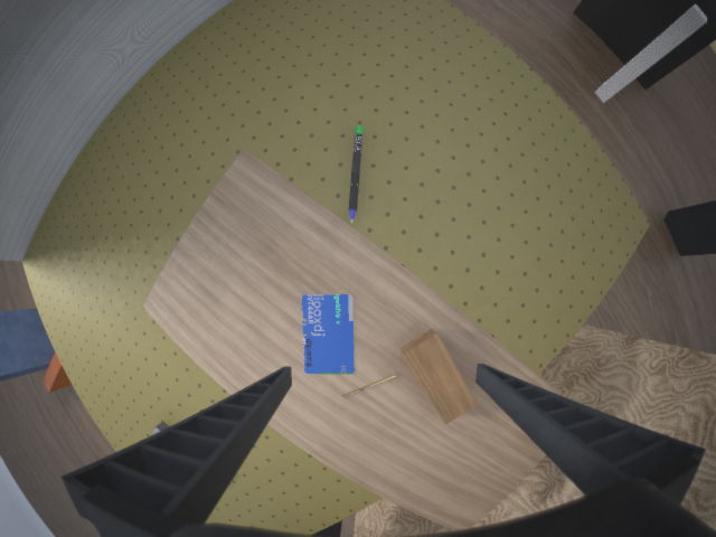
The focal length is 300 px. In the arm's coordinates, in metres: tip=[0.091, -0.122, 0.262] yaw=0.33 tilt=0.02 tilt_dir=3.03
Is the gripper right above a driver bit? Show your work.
Driver bit: pixel (368, 386)
Going straight down, the gripper lands at: (377, 321)
Error right in the image ≈ -0.009 m
Error up in the image ≈ -0.071 m
Image right, in the arm's axes = (cos(yaw), sin(yaw)) = (cos(0.33), sin(0.33)) = (0.946, 0.324)
Image up, in the arm's axes = (-sin(yaw), cos(yaw)) = (-0.324, 0.946)
Move = error right · image right + error up · image up = -0.009 · (0.946, 0.324) + (-0.071) · (-0.324, 0.946) = (0.014, -0.070) m
Target = tip + move = (0.091, -0.122) + (0.014, -0.070) = (0.105, -0.192) m
Distance to move = √(0.014² + (-0.070)²) = 0.071 m
Lined up (within 0.02 m)? 0.071 ≥ 0.02, so no
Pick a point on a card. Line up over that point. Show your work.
Card: pixel (328, 333)
Going straight down, the gripper lands at: (377, 321)
Error right in the image ≈ -0.051 m
Error up in the image ≈ -0.014 m
Image right, in the arm's axes = (cos(yaw), sin(yaw)) = (cos(0.33), sin(0.33)) = (0.946, 0.324)
Image up, in the arm's axes = (-sin(yaw), cos(yaw)) = (-0.324, 0.946)
Move = error right · image right + error up · image up = -0.051 · (0.946, 0.324) + (-0.014) · (-0.324, 0.946) = (-0.044, -0.030) m
Target = tip + move = (0.091, -0.122) + (-0.044, -0.030) = (0.047, -0.152) m
Distance to move = √((-0.044)² + (-0.030)²) = 0.053 m
Lined up before moving (within 0.02 m)? 0.053 ≥ 0.02, so no
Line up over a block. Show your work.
Block: pixel (439, 376)
Going straight down, the gripper lands at: (377, 321)
Error right in the image ≈ 0.060 m
Error up in the image ≈ -0.052 m
Image right, in the arm's axes = (cos(yaw), sin(yaw)) = (cos(0.33), sin(0.33)) = (0.946, 0.324)
Image up, in the arm's axes = (-sin(yaw), cos(yaw)) = (-0.324, 0.946)
Move = error right · image right + error up · image up = 0.060 · (0.946, 0.324) + (-0.052) · (-0.324, 0.946) = (0.074, -0.030) m
Target = tip + move = (0.091, -0.122) + (0.074, -0.030) = (0.165, -0.152) m
Distance to move = √(0.074² + (-0.030)²) = 0.080 m
Lined up before moving (within 0.02 m)? 0.080 ≥ 0.02, so no
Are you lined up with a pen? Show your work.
Pen: pixel (355, 171)
Going straight down, the gripper lands at: (377, 321)
Error right in the image ≈ -0.024 m
Error up in the image ≈ 0.155 m
Image right, in the arm's axes = (cos(yaw), sin(yaw)) = (cos(0.33), sin(0.33)) = (0.946, 0.324)
Image up, in the arm's axes = (-sin(yaw), cos(yaw)) = (-0.324, 0.946)
Move = error right · image right + error up · image up = -0.024 · (0.946, 0.324) + 0.155 · (-0.324, 0.946) = (-0.073, 0.139) m
Target = tip + move = (0.091, -0.122) + (-0.073, 0.139) = (0.018, 0.017) m
Distance to move = √((-0.073)² + 0.139²) = 0.157 m
Lined up (within 0.02 m)? 0.157 ≥ 0.02, so no
